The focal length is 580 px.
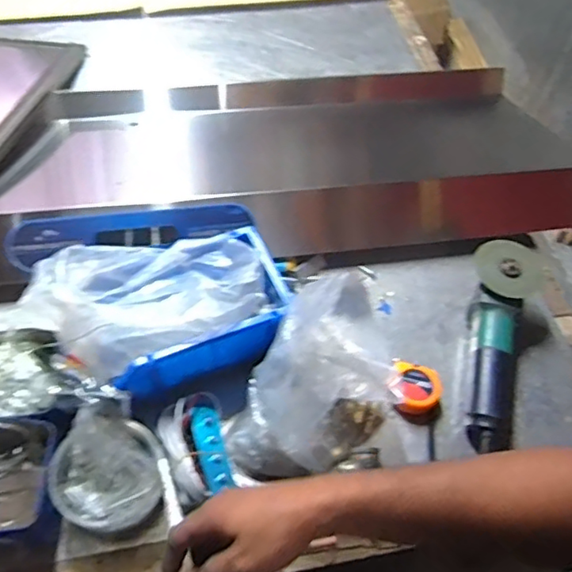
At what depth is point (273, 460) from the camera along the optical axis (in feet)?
2.288

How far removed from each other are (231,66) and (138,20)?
219mm

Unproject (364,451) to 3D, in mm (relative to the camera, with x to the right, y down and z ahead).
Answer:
(97, 206, 727)

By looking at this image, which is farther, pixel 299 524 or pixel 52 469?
pixel 52 469

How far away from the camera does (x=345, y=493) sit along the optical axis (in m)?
0.448

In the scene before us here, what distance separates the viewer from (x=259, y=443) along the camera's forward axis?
0.699m

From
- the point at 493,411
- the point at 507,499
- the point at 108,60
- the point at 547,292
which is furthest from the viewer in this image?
the point at 108,60

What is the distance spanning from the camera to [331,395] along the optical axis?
641 mm

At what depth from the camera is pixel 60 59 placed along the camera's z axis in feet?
3.654

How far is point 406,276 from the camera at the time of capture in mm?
932

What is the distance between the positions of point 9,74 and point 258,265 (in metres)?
0.707

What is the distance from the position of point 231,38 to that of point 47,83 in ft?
1.355

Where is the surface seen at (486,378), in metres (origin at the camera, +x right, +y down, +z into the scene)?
(0.266, 0.122, 0.773)

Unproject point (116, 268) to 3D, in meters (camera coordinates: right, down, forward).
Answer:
(-0.211, -0.021, 0.724)

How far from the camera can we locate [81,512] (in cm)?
62.5

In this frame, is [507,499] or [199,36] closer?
[507,499]

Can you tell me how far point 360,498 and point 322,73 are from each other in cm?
96.4

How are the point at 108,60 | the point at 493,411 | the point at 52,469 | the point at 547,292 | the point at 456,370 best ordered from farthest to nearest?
1. the point at 108,60
2. the point at 547,292
3. the point at 456,370
4. the point at 493,411
5. the point at 52,469

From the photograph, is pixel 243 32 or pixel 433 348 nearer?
pixel 433 348

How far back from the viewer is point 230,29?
1300 millimetres

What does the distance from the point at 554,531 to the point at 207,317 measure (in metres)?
0.420

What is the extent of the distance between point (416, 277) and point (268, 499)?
55.7cm

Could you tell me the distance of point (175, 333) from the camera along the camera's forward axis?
702 mm
